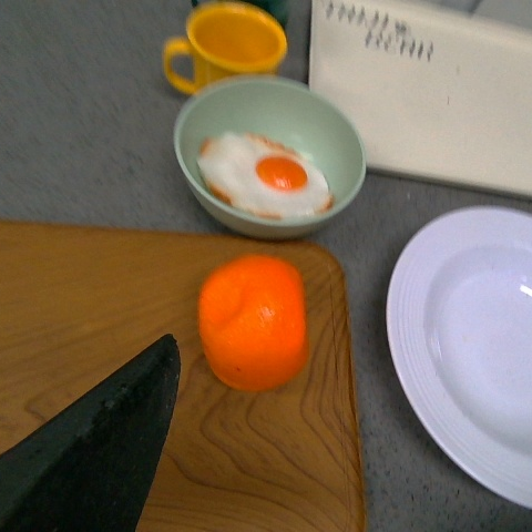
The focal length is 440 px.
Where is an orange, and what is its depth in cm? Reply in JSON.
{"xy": [252, 298], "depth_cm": 22.3}
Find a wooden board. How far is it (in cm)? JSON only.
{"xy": [65, 302], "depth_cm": 26.5}
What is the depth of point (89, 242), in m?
0.288
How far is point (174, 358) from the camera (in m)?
0.098
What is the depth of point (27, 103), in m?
0.344
